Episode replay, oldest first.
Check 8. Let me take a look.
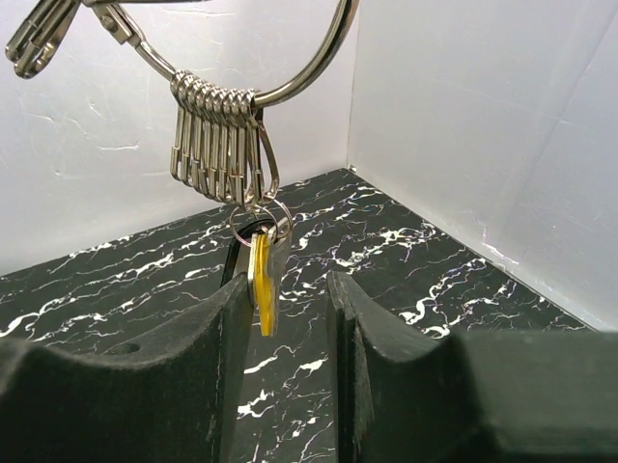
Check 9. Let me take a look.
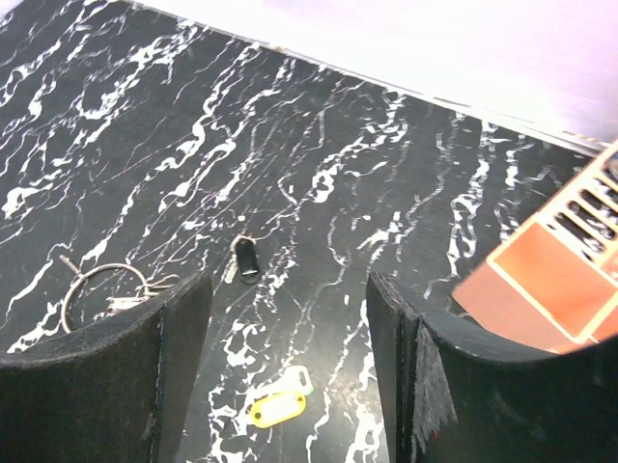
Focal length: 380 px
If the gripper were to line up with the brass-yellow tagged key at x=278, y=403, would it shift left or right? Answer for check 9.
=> left
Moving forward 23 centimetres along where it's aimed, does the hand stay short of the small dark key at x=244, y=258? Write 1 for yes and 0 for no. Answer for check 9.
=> 0
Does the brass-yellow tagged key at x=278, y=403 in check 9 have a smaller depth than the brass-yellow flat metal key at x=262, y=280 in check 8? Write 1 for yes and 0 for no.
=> 0
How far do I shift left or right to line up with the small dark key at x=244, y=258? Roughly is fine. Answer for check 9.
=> 6 centimetres left
